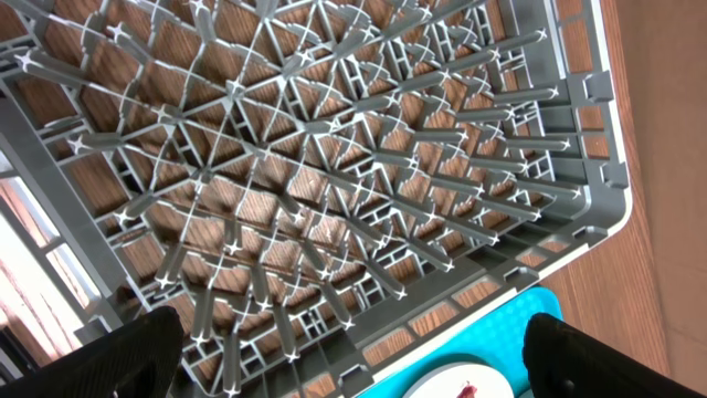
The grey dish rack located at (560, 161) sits 417 millimeters from the gripper's fingertips.
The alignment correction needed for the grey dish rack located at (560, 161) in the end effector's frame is 245 millimeters right and 73 millimeters down.
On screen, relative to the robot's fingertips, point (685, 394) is lower.
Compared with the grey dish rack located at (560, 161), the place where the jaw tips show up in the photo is lower.
